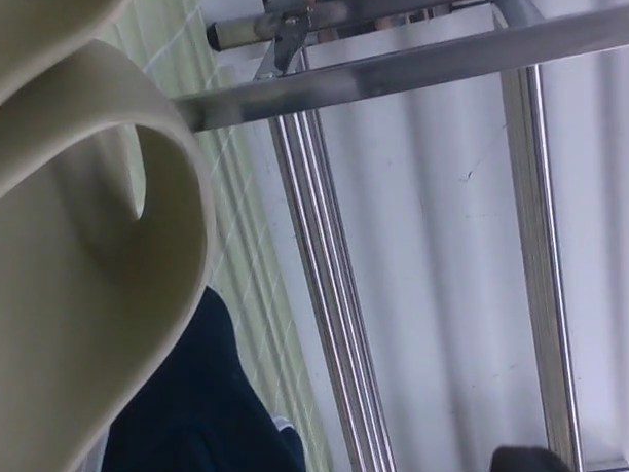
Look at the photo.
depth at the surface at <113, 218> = 369 mm.
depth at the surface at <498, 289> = 828 mm.
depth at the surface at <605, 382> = 873 mm.
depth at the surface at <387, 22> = 715 mm.
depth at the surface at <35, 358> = 294 mm.
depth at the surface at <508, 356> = 856 mm.
